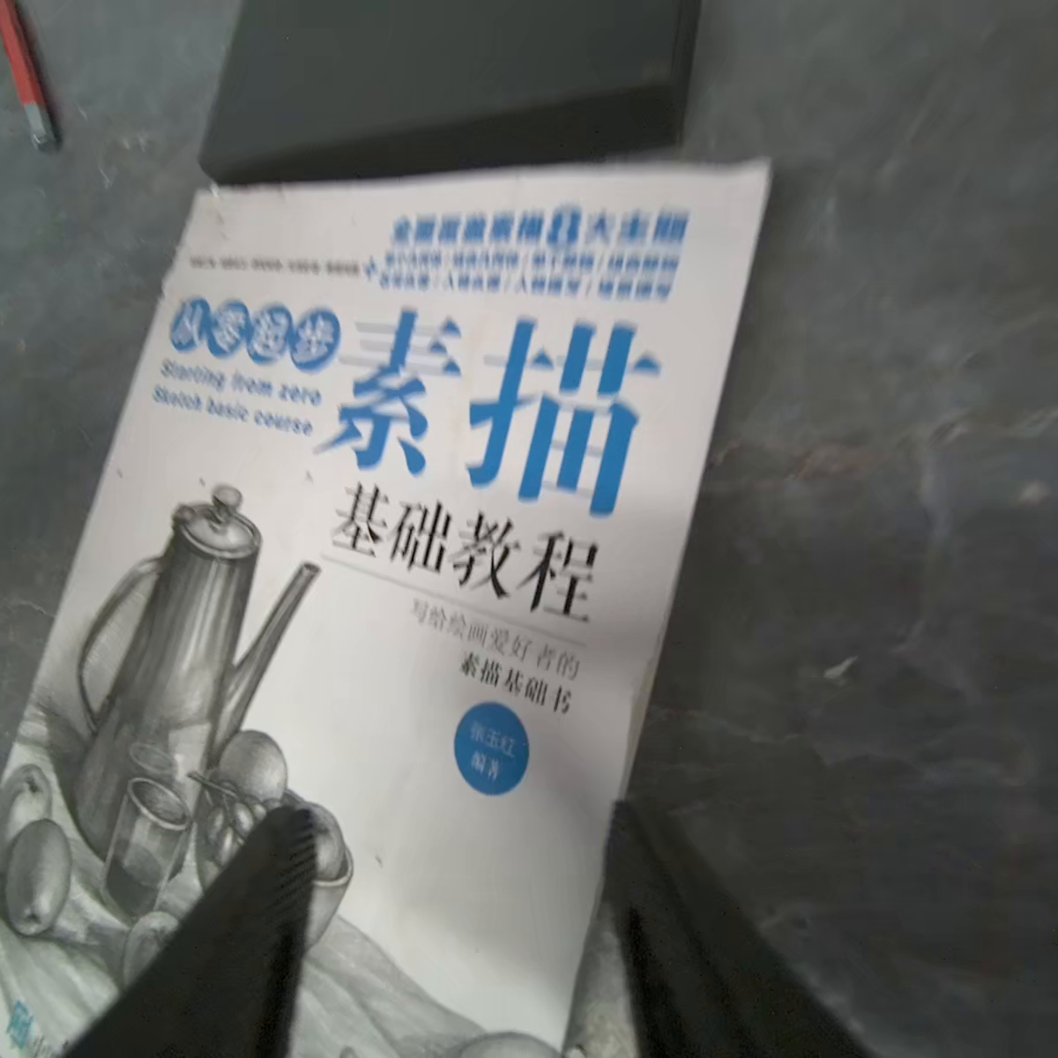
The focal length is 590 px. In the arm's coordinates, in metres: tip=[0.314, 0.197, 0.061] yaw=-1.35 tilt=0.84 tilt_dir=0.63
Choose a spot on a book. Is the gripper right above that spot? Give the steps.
Book: at (370, 589)
Spot straight below the gripper: (544, 808)
Error right in the picture ~ -0.042 m
Error up in the picture ~ 0.048 m
Picture right, in the arm's axes = (cos(yaw), sin(yaw)) = (cos(-1.35), sin(-1.35)) = (0.219, -0.976)
Picture up, in the arm's axes = (-sin(yaw), cos(yaw)) = (0.976, 0.219)
Move = error right * picture right + error up * picture up = -0.042 * (0.219, -0.976) + 0.048 * (0.976, 0.219) = (0.038, 0.052) m
Target = tip + move = (0.314, 0.197) + (0.038, 0.052) = (0.352, 0.249) m
Length of the move = sqrt(0.038**2 + 0.052**2) = 0.064 m
Lined up (within 0.02 m)? 0.064 >= 0.02, so no
